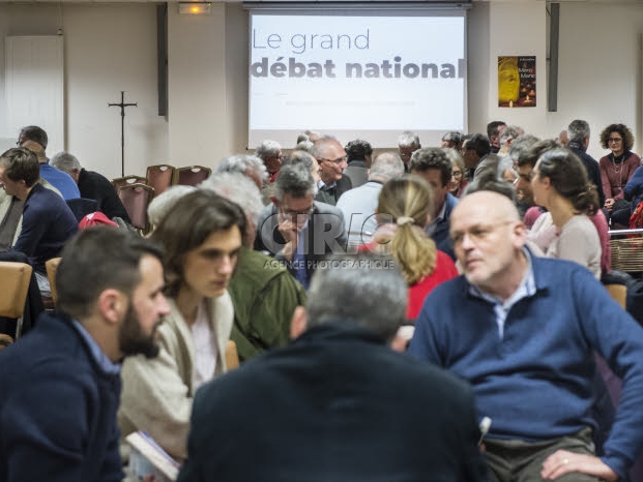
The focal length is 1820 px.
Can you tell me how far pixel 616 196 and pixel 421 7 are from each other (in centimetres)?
626

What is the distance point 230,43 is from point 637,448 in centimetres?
1975

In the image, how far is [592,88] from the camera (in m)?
24.5

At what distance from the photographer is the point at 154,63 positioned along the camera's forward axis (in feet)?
79.8

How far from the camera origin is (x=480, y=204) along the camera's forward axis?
493cm

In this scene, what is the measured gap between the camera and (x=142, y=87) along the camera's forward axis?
2437 cm

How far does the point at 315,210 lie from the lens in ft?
27.3

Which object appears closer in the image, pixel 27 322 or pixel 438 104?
pixel 27 322

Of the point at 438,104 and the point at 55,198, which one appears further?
the point at 438,104

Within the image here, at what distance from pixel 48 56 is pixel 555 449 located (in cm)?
2022

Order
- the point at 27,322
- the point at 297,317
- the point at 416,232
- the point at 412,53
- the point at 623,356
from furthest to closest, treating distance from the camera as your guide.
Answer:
1. the point at 412,53
2. the point at 27,322
3. the point at 416,232
4. the point at 623,356
5. the point at 297,317

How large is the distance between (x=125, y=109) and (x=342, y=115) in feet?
9.80

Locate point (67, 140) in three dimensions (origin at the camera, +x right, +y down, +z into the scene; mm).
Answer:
(-3421, -1362, 24579)

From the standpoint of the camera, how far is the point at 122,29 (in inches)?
955

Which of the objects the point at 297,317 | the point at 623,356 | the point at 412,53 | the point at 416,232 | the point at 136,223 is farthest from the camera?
the point at 412,53

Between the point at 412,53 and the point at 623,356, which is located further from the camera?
the point at 412,53

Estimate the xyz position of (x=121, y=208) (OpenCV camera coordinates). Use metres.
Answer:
(-1.52, -0.25, 13.90)

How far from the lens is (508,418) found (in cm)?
464

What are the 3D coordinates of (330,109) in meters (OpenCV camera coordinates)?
(0.12, -1.72, 23.69)

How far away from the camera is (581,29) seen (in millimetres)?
24438

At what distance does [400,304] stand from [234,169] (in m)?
6.38

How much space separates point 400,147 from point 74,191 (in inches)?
141

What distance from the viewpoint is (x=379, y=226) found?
7113mm
